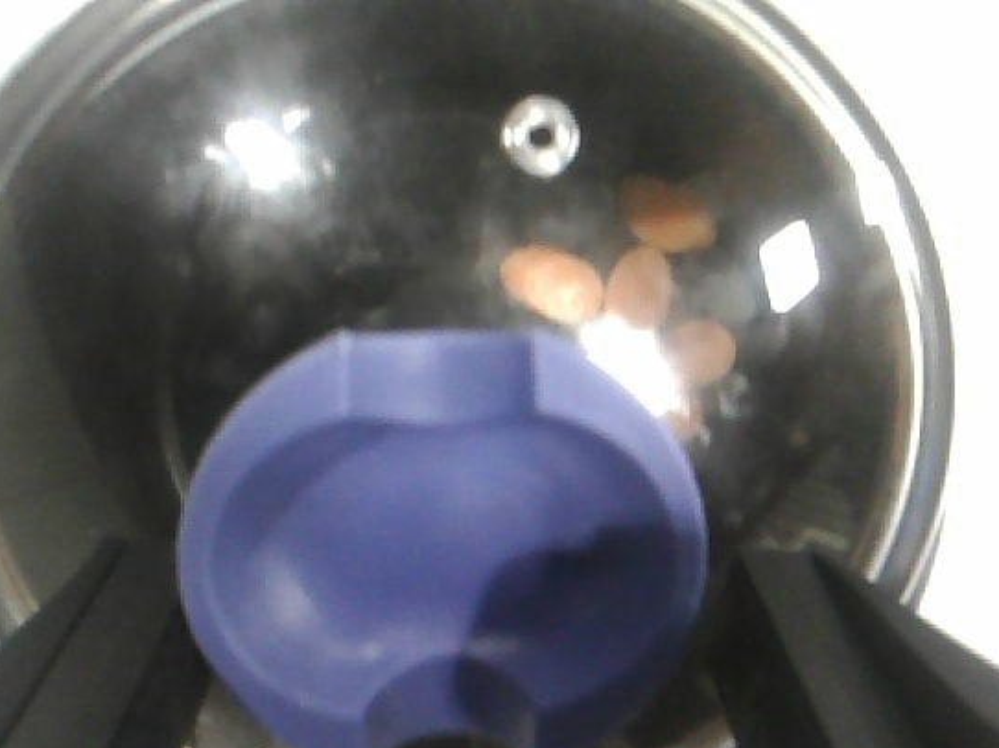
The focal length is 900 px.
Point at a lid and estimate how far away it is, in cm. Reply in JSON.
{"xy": [343, 151], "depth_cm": 21.8}
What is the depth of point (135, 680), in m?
0.084
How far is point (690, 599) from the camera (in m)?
0.104
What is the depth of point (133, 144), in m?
0.159
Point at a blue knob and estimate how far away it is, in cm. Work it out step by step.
Pixel: (443, 535)
Edge pixels: (179, 555), (706, 545)
Size in pixels = sqrt((706 - 179)^2 + (555 - 545)^2) = 527 px
True size: about 5.9 cm
Depth = focal length * true size / size in pixels = 900 * 5.9 / 527 = 10.1 cm
